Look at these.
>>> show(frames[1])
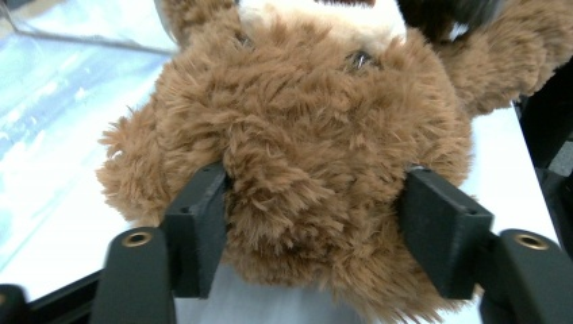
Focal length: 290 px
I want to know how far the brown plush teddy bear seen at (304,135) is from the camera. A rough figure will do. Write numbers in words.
Nine centimetres.
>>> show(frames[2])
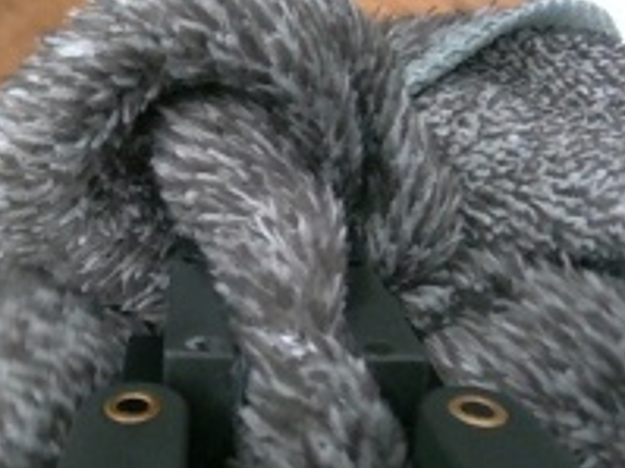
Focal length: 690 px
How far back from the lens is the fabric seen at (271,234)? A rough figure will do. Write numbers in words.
Eight centimetres.
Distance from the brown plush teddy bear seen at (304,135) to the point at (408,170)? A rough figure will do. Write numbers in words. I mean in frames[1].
Three centimetres.
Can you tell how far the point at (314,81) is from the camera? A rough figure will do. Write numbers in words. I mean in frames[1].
Nine centimetres.
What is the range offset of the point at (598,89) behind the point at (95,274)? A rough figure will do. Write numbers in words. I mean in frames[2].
Five centimetres.
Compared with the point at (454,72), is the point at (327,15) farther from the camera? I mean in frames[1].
No.
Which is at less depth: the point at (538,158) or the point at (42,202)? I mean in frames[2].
The point at (42,202).
